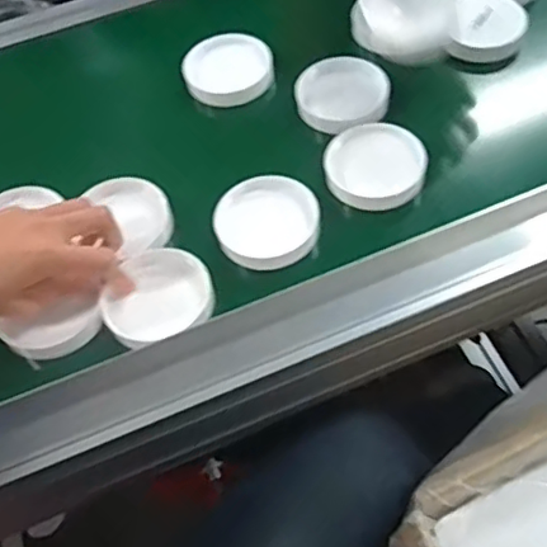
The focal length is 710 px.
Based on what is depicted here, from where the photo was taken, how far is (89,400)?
19.04 inches

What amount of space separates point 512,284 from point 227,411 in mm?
225

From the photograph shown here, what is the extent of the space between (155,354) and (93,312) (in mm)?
61

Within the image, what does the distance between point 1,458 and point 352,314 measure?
0.249m

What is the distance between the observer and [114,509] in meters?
1.209

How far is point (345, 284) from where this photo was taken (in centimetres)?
50.5

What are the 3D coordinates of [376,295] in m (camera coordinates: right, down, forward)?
(0.073, 0.015, 0.502)

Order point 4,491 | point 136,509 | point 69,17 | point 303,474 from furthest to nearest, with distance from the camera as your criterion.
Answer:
point 136,509 > point 69,17 > point 303,474 > point 4,491

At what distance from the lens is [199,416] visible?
1.608 ft

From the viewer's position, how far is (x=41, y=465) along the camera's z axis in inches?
18.47

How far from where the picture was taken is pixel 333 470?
1.701ft

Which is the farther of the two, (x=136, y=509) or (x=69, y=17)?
(x=136, y=509)

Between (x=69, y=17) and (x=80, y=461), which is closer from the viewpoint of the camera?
(x=80, y=461)

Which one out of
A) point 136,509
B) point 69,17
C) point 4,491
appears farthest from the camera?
point 136,509

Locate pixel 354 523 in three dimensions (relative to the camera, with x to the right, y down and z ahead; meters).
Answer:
(0.058, 0.178, 0.509)

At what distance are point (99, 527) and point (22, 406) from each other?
812 mm

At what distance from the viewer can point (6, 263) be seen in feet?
1.610

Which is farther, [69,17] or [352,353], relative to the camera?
[69,17]

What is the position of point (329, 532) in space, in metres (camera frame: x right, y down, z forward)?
(0.040, 0.182, 0.504)

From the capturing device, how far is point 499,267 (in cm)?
51.0

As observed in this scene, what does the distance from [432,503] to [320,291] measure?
161mm

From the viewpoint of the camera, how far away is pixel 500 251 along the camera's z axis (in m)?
0.514

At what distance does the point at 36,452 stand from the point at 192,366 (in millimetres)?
113
